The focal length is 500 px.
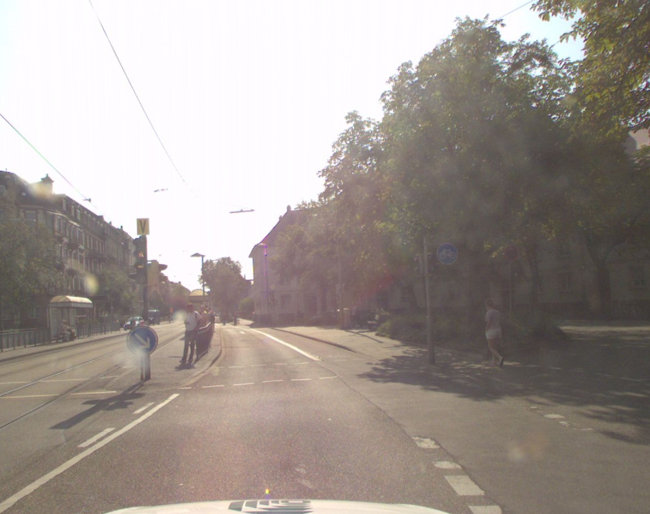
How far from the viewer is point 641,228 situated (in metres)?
34.2

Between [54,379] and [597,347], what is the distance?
1578cm

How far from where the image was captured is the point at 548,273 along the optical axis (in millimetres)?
47995

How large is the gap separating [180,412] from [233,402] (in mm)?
1059

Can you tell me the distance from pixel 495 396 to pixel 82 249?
7587cm

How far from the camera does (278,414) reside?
725cm

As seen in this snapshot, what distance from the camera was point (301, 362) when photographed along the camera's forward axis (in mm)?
15491

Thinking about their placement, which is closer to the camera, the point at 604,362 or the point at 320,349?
the point at 604,362

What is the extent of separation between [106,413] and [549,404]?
6.74m

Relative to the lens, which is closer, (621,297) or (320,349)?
(320,349)

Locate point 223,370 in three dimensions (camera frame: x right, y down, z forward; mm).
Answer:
(-2778, 3005, 12997)

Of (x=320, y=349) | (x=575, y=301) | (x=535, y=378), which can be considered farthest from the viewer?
(x=575, y=301)

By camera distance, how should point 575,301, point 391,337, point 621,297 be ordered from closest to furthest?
point 391,337
point 621,297
point 575,301

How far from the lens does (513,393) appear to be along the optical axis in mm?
8810

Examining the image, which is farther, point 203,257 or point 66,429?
point 203,257

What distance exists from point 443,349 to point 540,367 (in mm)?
5433

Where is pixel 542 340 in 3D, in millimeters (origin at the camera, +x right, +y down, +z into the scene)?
(7376, 2919, 18363)

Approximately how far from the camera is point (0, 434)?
605 centimetres

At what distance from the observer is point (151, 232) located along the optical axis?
11829 millimetres

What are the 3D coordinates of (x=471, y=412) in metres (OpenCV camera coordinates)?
(2.03, 2.20, 7.31)

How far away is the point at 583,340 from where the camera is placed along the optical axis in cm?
1937

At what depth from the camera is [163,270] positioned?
11634 mm

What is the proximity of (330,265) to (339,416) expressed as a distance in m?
39.3
